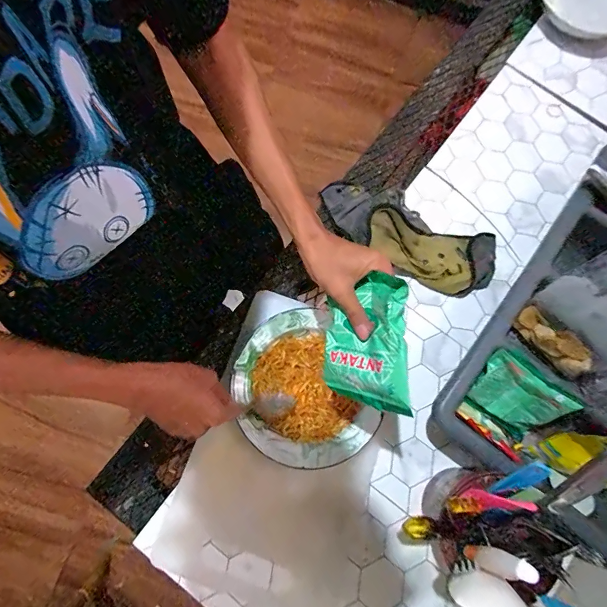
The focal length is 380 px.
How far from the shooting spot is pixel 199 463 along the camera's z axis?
1.787 feet

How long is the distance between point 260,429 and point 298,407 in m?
0.061

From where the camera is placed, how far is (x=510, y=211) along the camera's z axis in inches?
25.29

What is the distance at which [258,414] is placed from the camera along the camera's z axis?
524 mm

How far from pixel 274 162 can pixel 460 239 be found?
1.200ft

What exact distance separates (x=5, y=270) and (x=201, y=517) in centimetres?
40.3

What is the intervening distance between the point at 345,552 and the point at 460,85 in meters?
0.816

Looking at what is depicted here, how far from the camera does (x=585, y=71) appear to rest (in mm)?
702

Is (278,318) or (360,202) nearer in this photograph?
(278,318)

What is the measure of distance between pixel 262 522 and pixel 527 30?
0.996 m

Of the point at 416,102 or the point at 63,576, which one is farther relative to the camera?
the point at 63,576

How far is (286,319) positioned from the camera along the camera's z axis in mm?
555

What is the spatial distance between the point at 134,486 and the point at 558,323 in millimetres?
642

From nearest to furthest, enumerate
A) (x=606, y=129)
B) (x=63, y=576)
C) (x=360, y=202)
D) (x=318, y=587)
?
(x=318, y=587) < (x=360, y=202) < (x=606, y=129) < (x=63, y=576)

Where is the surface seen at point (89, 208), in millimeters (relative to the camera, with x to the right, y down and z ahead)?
(-166, -74, 293)

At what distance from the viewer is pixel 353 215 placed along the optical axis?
0.613m

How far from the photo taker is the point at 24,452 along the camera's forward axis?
1.251m

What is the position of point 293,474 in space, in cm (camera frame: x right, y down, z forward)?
(-1.5, 24.5, 53.9)

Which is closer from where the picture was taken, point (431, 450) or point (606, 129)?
point (431, 450)

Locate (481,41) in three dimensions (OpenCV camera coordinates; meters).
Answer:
(0.356, -0.525, 0.756)

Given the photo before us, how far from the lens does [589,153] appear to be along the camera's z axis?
2.261 feet

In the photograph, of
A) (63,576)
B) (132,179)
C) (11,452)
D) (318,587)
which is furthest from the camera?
(11,452)

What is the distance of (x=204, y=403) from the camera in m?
0.412
